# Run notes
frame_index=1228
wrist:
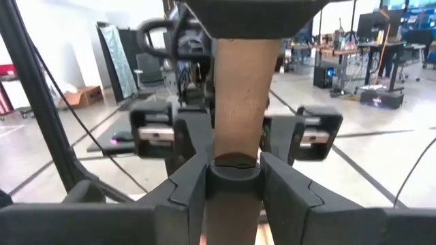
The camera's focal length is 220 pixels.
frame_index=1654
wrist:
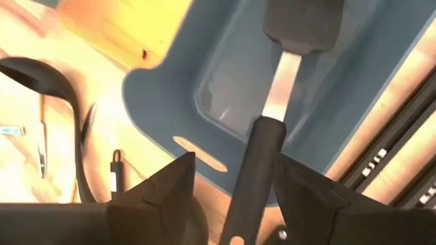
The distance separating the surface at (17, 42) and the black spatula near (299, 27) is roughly 0.50 m.
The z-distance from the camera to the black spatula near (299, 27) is 0.18 m.
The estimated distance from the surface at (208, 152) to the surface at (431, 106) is 0.22 m.
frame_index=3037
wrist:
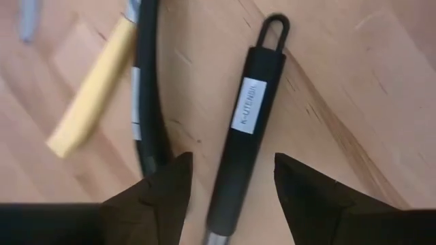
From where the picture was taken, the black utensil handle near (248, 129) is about 0.11 m away.
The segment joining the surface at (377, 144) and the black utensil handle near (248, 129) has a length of 0.07 m.
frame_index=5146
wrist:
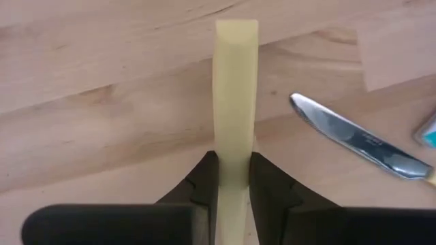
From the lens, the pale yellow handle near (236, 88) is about 0.09 m away.
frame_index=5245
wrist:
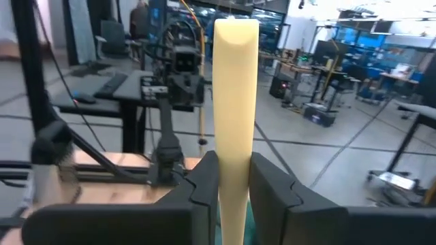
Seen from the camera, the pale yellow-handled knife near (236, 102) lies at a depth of 0.09 m.
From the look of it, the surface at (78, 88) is 1.24 m from the camera.
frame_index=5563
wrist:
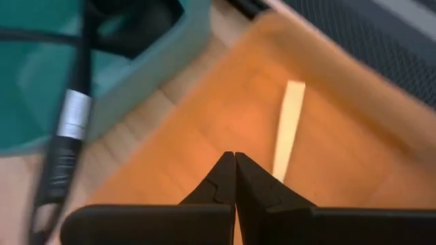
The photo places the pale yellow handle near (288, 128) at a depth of 0.22 m.
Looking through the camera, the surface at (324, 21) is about 0.41 m away.
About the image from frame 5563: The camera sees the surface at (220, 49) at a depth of 0.25 m.
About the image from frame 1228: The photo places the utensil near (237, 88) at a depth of 0.08 m.
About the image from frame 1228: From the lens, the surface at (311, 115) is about 0.19 m away.
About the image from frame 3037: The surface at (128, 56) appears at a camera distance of 0.14 m.
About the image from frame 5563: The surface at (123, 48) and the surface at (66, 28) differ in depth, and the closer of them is the surface at (123, 48).
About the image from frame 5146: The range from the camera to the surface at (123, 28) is 0.13 m.
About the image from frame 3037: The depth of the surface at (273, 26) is 0.12 m.
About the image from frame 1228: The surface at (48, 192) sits 2.26 m from the camera.
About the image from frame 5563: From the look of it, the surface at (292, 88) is 0.22 m from the camera.
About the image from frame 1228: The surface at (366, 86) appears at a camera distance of 4.01 m.
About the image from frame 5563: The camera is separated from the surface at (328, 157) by 0.22 m.
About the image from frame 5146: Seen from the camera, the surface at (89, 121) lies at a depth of 0.13 m.
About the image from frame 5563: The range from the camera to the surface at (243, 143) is 0.23 m.
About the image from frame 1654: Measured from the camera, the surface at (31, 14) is 0.40 m away.
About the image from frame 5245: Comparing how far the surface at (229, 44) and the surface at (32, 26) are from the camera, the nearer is the surface at (229, 44).
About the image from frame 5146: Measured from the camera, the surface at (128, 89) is 0.13 m away.
